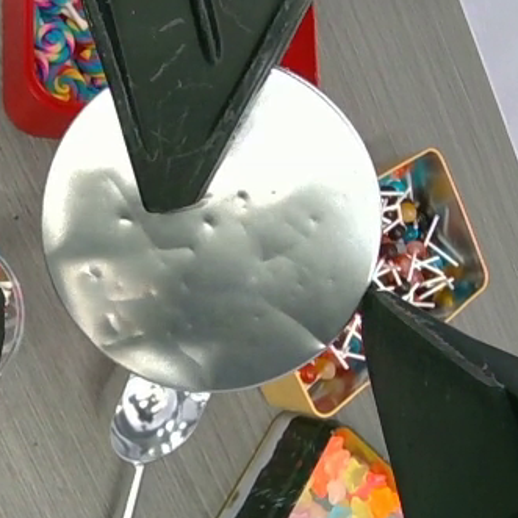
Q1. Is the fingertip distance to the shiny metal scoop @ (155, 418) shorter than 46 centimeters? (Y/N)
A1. Y

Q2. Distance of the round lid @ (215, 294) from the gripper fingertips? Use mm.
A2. 9

